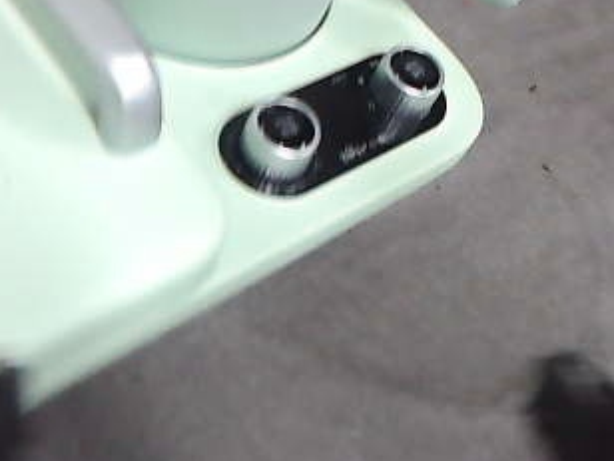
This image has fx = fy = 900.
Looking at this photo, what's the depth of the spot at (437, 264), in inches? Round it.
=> It's about 19 inches away.
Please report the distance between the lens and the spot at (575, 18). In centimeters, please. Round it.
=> The spot at (575, 18) sits about 62 centimeters away.
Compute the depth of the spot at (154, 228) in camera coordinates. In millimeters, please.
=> I'd estimate 330 millimeters.
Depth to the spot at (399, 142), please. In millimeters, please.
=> I'd say 433 millimeters.
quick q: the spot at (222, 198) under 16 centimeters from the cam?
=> No.
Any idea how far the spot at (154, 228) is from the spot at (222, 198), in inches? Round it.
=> 2 inches or so.
